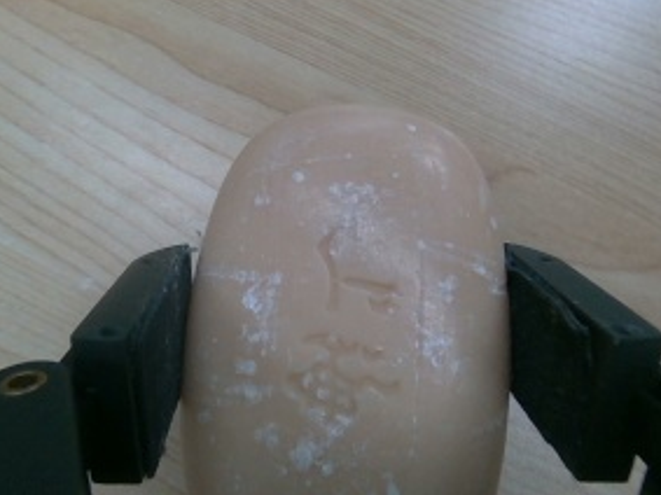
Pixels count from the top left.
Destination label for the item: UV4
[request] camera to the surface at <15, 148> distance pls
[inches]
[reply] 5.4 in
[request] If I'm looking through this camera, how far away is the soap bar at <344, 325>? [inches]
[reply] 2.9 in
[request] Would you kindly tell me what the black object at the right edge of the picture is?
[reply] A gripper finger.
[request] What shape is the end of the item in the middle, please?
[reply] Rounded.
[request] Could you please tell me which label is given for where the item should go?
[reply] The item should go to the place labelled UV4.
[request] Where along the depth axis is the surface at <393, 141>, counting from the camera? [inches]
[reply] 3.4 in
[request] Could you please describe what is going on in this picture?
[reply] A tan, smooth bar that looks like soap sits between two black gripper fingers. It has engraved marks and white flecks on its surface. Behind it is a light surface with a wood-grain pattern.
